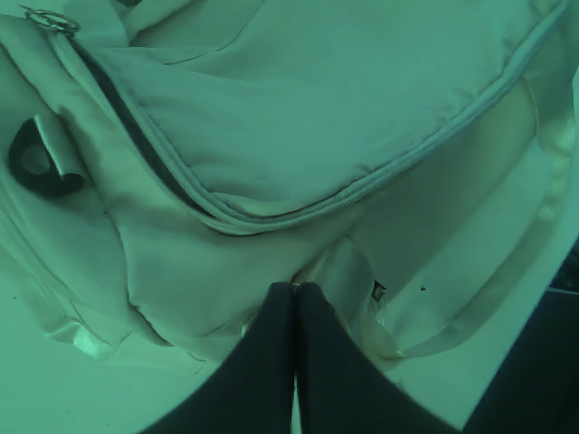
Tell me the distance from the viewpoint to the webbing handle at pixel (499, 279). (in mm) 365
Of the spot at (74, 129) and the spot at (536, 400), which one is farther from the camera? spot at (536, 400)
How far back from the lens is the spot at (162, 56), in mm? 349
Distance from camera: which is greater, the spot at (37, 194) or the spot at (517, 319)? spot at (517, 319)
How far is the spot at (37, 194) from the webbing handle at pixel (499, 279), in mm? 336
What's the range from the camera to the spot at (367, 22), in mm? 354
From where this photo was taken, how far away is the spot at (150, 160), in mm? 217
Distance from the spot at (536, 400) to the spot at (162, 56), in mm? 380
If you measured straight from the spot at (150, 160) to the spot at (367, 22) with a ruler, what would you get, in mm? 224
